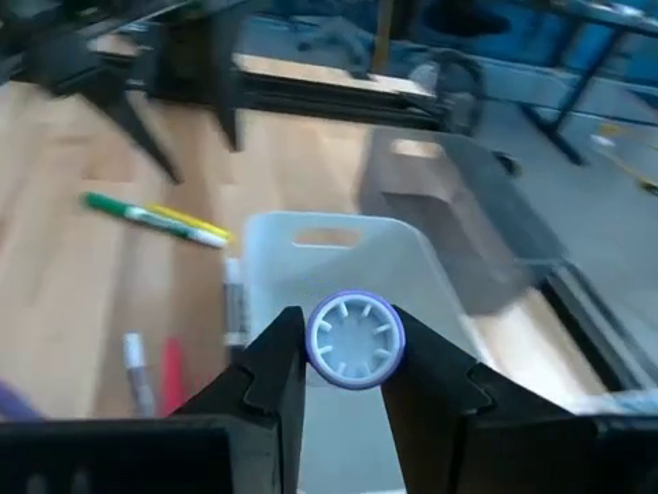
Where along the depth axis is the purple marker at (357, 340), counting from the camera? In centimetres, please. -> Its depth is about 9 centimetres.
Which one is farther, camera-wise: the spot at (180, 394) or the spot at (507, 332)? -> The spot at (507, 332) is farther.
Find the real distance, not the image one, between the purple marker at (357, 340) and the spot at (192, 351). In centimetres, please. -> It comes to 25 centimetres.
